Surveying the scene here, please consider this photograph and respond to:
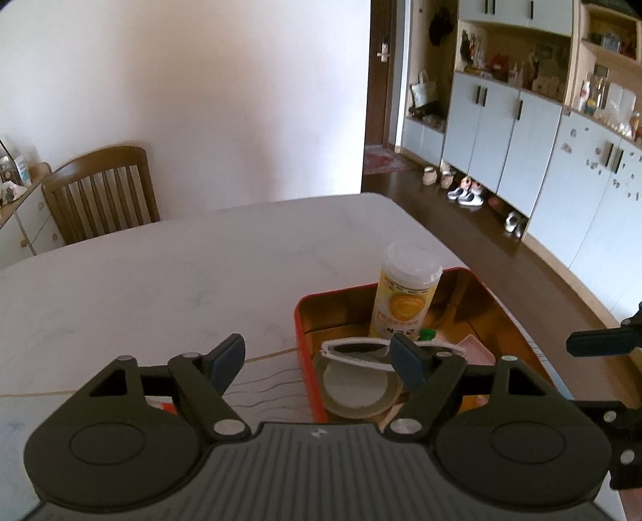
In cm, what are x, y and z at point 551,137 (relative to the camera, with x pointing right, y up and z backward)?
(139.4, 78.3, -126.5)

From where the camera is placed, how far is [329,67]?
93.8cm

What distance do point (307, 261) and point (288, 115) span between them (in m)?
0.848

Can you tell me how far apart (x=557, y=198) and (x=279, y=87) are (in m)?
1.661

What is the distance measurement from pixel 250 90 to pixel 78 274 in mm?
850

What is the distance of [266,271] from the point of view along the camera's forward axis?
371mm

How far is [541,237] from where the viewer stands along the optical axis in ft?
5.118

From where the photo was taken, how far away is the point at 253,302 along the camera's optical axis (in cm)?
33.3

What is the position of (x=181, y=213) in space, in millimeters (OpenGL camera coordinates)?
(-550, 218, -1110)

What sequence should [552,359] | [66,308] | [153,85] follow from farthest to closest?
1. [552,359]
2. [153,85]
3. [66,308]

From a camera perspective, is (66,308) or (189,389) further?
(66,308)

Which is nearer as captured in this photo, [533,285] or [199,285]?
[199,285]

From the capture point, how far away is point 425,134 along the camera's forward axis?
2420 mm

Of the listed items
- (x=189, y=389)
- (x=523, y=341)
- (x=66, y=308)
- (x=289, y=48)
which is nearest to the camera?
(x=189, y=389)

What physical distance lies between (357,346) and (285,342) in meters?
0.090

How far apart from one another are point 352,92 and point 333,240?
898 mm

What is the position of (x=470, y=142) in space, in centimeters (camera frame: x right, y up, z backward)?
(116.3, 96.1, -194.8)

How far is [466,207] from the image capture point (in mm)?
2072

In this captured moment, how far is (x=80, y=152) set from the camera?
2.569ft

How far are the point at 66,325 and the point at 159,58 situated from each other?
0.902m

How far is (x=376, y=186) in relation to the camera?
225.3 centimetres

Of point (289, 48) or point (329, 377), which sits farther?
point (289, 48)

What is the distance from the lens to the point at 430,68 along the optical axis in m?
2.303
